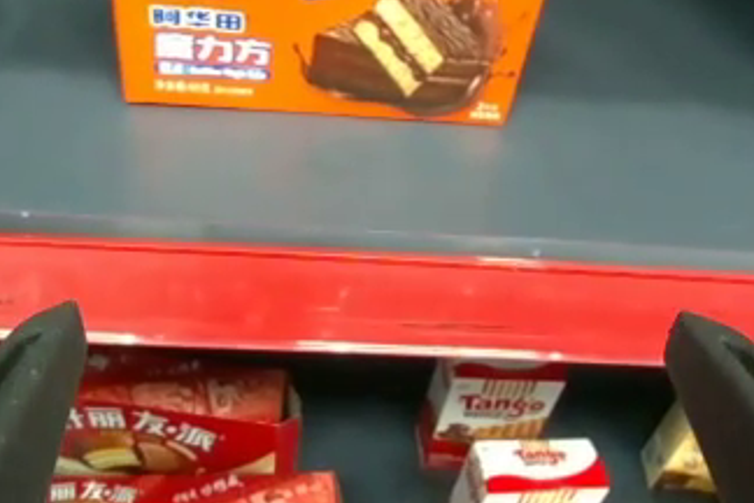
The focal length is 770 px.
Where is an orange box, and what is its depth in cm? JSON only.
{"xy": [368, 26], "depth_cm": 32.4}
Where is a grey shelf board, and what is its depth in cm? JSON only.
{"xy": [659, 164], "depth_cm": 35.2}
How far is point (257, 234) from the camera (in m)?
0.292
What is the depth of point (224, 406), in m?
0.609
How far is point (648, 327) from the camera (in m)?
0.322
